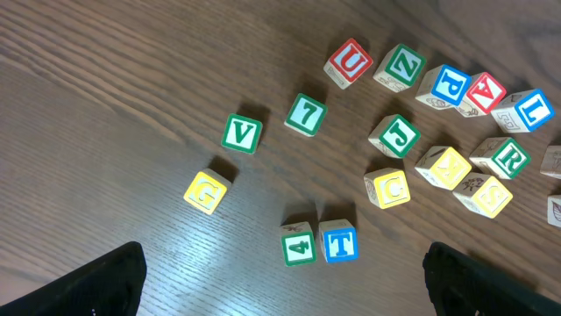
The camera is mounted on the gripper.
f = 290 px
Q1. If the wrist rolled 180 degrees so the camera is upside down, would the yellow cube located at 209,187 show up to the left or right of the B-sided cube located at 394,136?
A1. Right

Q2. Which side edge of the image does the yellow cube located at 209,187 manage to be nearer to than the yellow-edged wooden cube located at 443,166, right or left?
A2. Left

